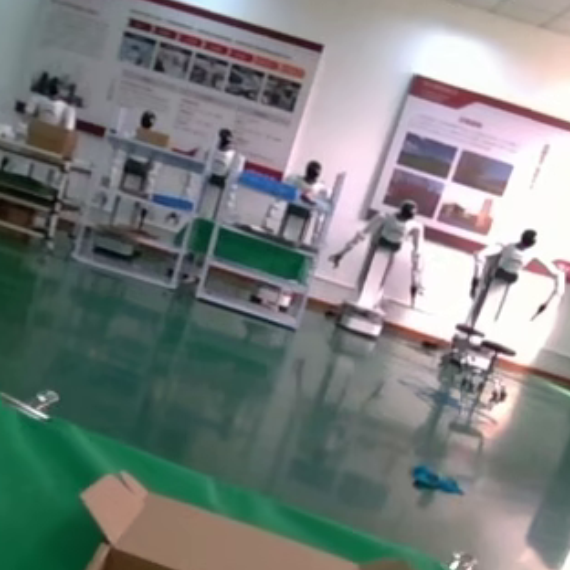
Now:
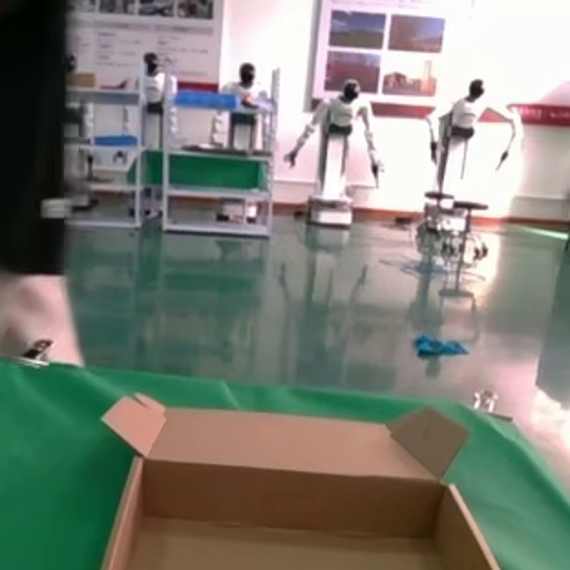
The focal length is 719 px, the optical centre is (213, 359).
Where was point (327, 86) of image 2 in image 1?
[386, 201]
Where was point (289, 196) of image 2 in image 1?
[325, 295]
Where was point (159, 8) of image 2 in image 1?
[245, 90]
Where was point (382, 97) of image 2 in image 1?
[436, 224]
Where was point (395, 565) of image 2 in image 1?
out of view
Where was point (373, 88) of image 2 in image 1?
[430, 213]
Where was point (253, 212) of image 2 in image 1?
[286, 302]
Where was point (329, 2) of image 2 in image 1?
[406, 124]
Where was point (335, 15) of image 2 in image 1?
[409, 137]
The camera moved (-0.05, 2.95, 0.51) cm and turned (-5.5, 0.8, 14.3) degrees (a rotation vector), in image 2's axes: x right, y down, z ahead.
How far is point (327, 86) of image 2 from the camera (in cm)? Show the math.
Same point in image 1: (386, 201)
Lens distortion: small
With the camera's turn undone = (386, 201) rotated by (5.5, -0.8, -14.3) degrees = (326, 90)
Shift in y = 90 − 86 = 4 px, too small to triangulate
Depth by eye ≈ 540.7 cm
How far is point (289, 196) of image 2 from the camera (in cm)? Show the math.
Same point in image 1: (325, 295)
Lens distortion: small
With the camera's turn undone = (325, 295) rotated by (5.5, -0.8, -14.3) degrees = (288, 201)
Shift in y = 201 − 196 = 5 px, too small to triangulate
Depth by eye ≈ 561.3 cm
